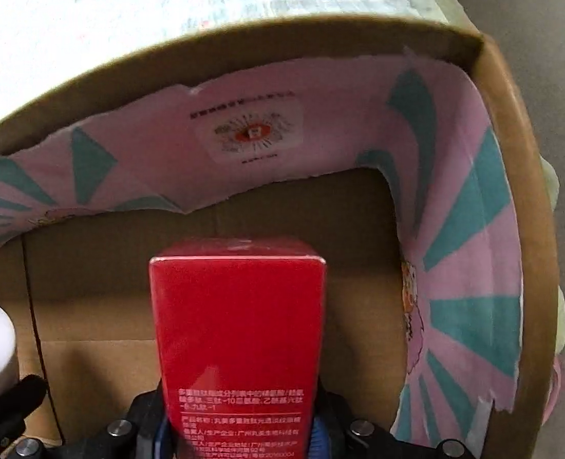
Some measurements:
the spot at (133, 179) z distance from camera (metres) ... 0.104
depth to the spot at (100, 261) (metres) ... 0.147
distance camera to the spot at (317, 118) (metres) ... 0.089
the spot at (321, 123) distance from the spot at (317, 118) (metres) ... 0.004
